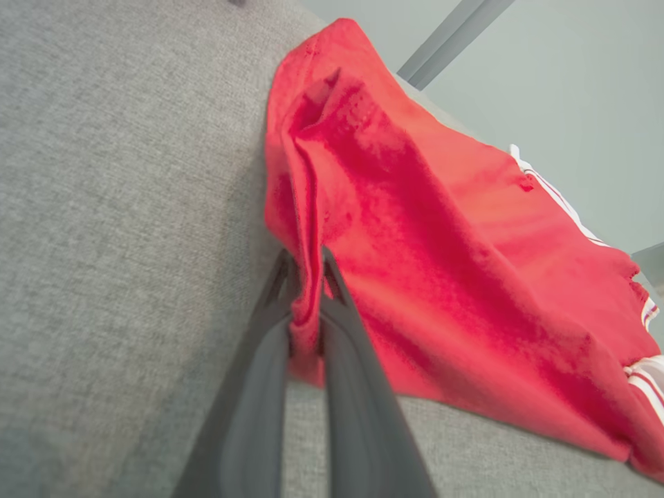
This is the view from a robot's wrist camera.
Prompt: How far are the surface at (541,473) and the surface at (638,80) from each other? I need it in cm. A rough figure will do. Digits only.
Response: 78

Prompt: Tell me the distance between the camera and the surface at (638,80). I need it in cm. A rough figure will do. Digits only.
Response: 64

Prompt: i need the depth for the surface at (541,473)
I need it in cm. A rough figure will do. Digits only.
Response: 16

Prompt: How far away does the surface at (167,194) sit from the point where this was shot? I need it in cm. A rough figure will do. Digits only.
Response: 11

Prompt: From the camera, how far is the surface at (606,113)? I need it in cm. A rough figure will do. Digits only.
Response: 70

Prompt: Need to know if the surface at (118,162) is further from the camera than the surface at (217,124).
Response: No

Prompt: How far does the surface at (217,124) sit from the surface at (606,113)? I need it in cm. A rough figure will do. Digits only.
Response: 85

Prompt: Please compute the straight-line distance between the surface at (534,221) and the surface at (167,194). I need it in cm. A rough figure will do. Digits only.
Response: 26

